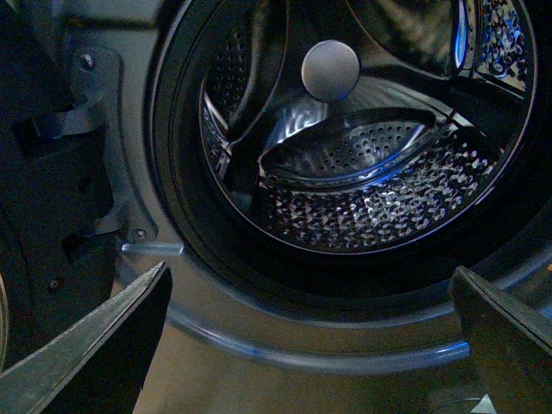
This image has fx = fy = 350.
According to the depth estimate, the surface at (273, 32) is 24.8 inches from the camera.
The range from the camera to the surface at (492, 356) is 3.2 inches.
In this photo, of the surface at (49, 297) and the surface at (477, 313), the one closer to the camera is the surface at (477, 313).
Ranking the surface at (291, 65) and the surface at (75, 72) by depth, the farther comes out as the surface at (291, 65).
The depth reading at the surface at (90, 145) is 9.1 inches.
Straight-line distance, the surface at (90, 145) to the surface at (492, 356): 9.7 inches.
